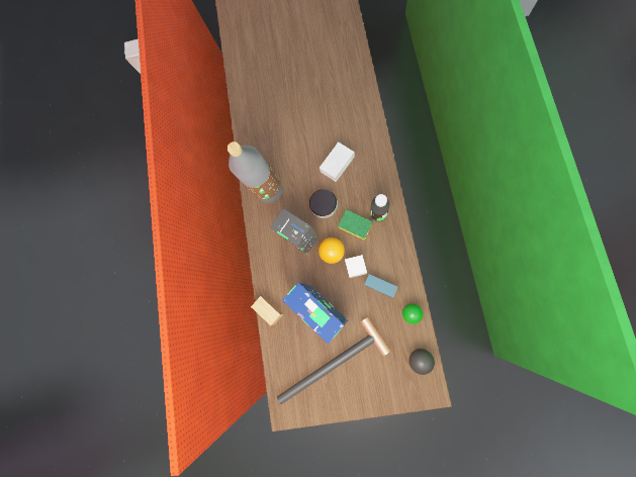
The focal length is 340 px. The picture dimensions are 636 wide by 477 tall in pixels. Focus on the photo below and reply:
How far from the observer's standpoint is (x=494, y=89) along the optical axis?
3.416 ft

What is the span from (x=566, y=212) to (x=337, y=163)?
0.607 m

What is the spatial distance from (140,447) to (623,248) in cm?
238.6

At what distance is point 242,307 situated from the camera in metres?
1.447

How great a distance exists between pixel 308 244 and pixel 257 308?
9.49 inches

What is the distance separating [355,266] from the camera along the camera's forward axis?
0.974m

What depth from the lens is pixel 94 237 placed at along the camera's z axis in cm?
185.2

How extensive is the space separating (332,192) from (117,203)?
1410 millimetres

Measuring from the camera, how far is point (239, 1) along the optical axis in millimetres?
1250

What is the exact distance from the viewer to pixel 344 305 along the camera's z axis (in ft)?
3.309

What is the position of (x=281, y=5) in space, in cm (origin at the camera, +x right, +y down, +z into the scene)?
(-13.0, -83.3, 122.3)

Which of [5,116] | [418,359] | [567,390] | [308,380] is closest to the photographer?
[418,359]

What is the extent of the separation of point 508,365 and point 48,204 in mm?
2500

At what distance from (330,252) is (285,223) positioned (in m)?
0.157

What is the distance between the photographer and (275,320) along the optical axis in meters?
0.992

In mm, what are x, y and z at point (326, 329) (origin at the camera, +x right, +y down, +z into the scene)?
(19, 215, 805)

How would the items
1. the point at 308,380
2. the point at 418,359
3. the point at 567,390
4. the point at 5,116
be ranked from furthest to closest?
the point at 5,116 > the point at 567,390 > the point at 308,380 > the point at 418,359

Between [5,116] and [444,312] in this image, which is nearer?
[444,312]

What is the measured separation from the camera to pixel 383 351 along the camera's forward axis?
947mm

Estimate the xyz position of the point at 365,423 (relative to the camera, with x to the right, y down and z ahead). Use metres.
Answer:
(0.210, 0.821, 1.513)

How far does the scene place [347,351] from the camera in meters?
0.964

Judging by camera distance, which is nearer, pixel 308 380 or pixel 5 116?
pixel 308 380
